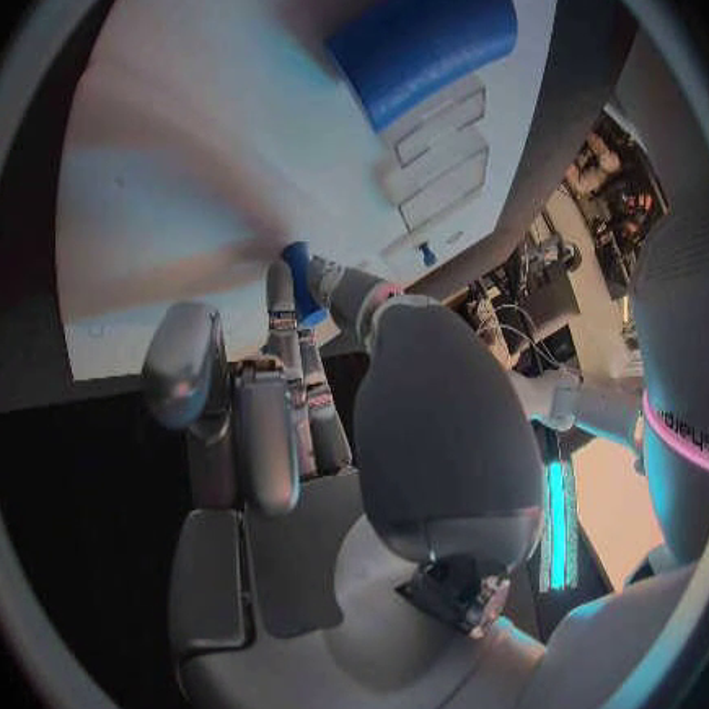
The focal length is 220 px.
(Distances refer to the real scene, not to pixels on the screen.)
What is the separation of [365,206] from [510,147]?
0.138m

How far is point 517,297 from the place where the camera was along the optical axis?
0.656 metres

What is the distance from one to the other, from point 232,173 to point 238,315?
4.59 inches

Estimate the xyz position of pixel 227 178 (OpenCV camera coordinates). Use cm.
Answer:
(-5.6, -6.1, 7.4)

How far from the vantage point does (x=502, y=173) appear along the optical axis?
155mm

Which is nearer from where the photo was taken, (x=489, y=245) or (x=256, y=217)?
(x=256, y=217)

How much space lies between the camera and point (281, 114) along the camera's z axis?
2.49 inches

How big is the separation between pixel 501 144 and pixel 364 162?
0.121 meters

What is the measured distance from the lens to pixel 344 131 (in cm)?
8.1

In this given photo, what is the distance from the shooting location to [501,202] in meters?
0.210

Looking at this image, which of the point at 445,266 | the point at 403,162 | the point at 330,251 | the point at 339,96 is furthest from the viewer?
the point at 445,266

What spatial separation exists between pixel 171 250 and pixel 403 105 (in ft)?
0.381

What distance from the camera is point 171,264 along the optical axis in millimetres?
91

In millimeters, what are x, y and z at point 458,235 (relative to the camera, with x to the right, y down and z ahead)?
(129, -117, 237)

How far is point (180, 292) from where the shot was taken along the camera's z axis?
111mm

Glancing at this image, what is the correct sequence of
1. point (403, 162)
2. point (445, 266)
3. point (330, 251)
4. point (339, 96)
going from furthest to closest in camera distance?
point (445, 266) > point (330, 251) > point (403, 162) > point (339, 96)

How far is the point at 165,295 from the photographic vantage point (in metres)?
0.105

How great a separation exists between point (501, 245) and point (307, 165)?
47.6 cm

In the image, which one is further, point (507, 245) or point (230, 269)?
point (507, 245)

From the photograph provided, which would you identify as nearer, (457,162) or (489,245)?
(457,162)

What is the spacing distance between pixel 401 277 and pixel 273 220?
0.211 m

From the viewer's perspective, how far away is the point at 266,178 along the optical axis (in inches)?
3.36

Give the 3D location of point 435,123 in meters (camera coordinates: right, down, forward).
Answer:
(0.040, -0.091, 0.080)
